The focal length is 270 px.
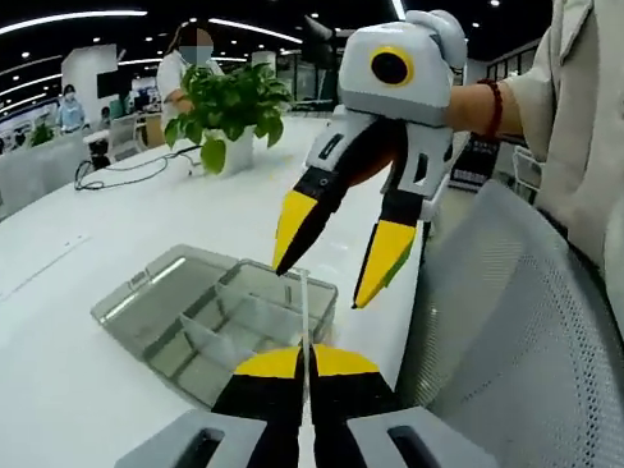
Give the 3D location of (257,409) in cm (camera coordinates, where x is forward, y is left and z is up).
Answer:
(6.3, 1.5, -4.9)

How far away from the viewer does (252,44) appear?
4.695m

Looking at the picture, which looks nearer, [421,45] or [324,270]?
[421,45]

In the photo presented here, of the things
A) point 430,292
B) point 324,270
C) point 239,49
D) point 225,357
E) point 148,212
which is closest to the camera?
point 225,357

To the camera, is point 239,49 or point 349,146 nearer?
point 349,146

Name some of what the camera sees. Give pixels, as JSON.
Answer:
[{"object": "thin clear divider", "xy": [304, 307]}, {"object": "open clear plastic box", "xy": [224, 334]}]

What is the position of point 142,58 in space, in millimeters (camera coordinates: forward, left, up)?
(3884, 3517, 3659)

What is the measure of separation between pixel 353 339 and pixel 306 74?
566.7 centimetres

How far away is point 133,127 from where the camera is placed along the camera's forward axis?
2423mm

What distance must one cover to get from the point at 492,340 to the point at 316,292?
179 millimetres

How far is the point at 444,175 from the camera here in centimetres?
15.0

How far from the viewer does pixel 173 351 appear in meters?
0.208

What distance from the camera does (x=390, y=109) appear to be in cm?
16.4

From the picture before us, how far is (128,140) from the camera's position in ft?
7.905

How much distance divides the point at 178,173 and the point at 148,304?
0.585 metres

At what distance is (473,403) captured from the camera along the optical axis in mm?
160

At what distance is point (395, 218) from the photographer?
140mm

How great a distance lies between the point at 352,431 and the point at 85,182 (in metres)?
1.076
